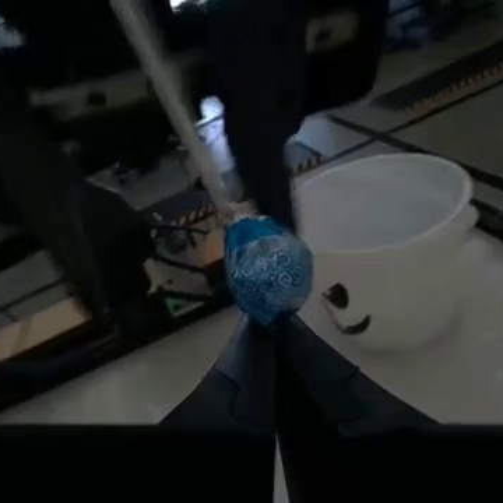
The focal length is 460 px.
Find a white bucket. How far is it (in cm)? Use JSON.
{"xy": [386, 214], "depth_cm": 42.6}
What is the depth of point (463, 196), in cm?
32.8
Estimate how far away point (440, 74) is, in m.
3.231
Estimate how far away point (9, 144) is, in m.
0.122
